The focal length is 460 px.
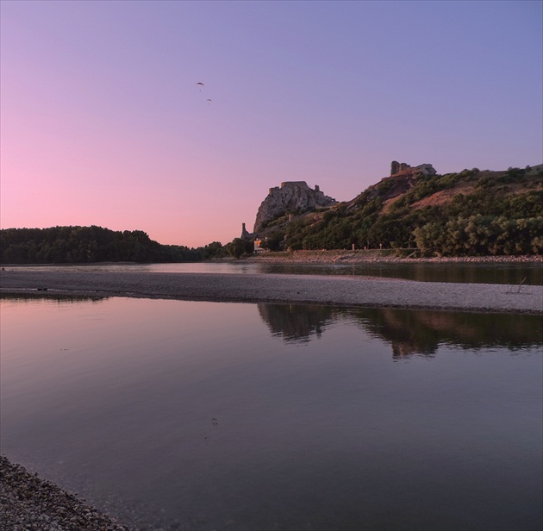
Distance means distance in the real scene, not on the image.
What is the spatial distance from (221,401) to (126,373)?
16.1ft

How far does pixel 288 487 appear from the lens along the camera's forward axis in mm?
8180

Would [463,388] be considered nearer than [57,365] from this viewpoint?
Yes

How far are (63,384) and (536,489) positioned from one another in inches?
518

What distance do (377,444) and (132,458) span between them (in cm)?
512

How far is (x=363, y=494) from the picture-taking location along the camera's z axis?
795 centimetres

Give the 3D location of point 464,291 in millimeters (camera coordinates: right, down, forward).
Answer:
(15657, 2127, 37250)

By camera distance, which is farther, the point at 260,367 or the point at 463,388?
the point at 260,367

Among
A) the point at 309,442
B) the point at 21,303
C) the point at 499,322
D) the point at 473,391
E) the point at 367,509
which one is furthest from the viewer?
the point at 21,303

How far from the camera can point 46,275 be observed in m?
76.8

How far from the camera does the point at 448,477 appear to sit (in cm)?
848

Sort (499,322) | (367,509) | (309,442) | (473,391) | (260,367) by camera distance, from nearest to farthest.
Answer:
(367,509) → (309,442) → (473,391) → (260,367) → (499,322)

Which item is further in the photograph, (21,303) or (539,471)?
(21,303)

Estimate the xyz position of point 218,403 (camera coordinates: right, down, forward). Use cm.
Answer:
(-146, 381, 1270)

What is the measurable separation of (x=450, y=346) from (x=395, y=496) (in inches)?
521

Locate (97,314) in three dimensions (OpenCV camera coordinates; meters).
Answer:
(-12.58, 3.53, 33.34)

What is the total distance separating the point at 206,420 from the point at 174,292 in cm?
3640

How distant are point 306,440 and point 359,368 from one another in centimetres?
656

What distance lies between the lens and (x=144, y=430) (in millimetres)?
10797

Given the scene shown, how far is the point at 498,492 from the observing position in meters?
7.96

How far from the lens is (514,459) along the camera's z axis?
9141mm

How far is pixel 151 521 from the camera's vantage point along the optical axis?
7.04m

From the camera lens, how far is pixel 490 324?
25.1 metres
